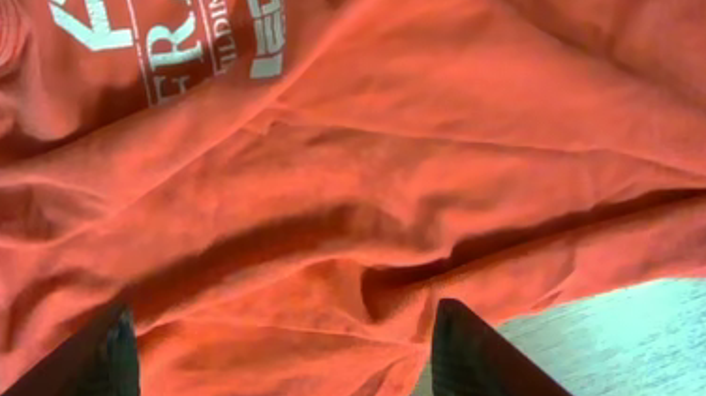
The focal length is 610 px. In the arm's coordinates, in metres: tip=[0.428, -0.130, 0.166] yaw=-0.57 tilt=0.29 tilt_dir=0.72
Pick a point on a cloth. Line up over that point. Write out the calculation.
Cloth: pixel (414, 42)
Where the gripper would land: (254, 123)
Offset right in the picture ~ 0.069 m
Offset up in the picture ~ 0.036 m
Picture right, in the arm's axes = (cos(yaw), sin(yaw)) = (cos(-0.57), sin(-0.57)) = (0.842, -0.540)
Picture up, in the arm's axes = (-sin(yaw), cos(yaw)) = (0.540, 0.842)
Move = offset right * picture right + offset up * picture up = 0.069 * (0.842, -0.540) + 0.036 * (0.540, 0.842) = (0.078, -0.007) m
New position = tip + move = (0.428, -0.130) + (0.078, -0.007) = (0.506, -0.137) m
Length of the move = sqrt(0.078**2 + (-0.007)**2) = 0.078 m
Already lined up (within 0.02 m)? 0.078 >= 0.02, so no
